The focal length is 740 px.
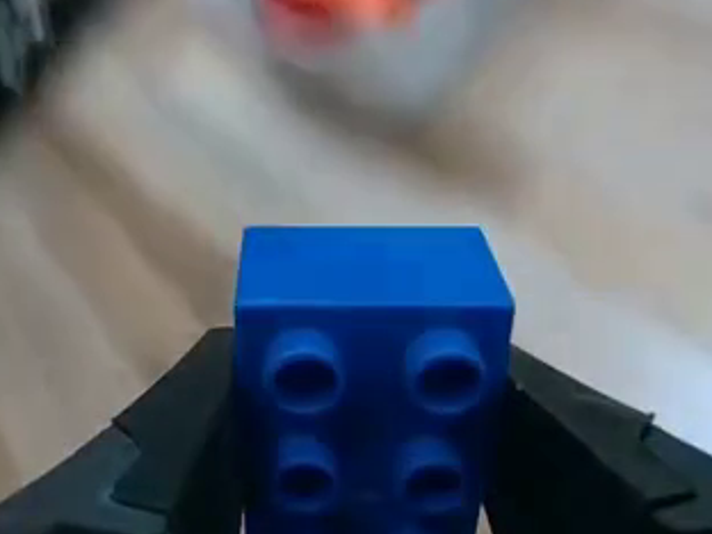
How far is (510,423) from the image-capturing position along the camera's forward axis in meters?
0.09

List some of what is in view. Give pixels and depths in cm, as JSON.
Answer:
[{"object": "long blue plastic brick", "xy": [370, 421], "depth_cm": 9.0}]

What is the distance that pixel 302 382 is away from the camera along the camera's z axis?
0.09 m

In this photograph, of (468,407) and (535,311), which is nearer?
(468,407)

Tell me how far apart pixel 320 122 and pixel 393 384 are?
13.61 inches

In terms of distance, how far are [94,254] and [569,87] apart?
29.0 cm

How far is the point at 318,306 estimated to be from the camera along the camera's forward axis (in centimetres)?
8.4

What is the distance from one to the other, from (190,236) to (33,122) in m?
0.21

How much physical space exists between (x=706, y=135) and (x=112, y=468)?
12.56 inches

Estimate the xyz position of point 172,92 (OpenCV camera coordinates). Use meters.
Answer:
(-0.124, -0.117, 0.484)

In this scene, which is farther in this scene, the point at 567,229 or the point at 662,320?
the point at 567,229

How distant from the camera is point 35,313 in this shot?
451 millimetres

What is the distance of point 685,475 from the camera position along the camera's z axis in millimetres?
68

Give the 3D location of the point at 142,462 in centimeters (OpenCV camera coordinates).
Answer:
(-2.0, 1.8, 6.7)

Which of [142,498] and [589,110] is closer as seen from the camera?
[142,498]

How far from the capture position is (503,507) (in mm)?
91

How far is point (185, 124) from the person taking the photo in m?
0.47

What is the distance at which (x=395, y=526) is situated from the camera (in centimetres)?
9.9
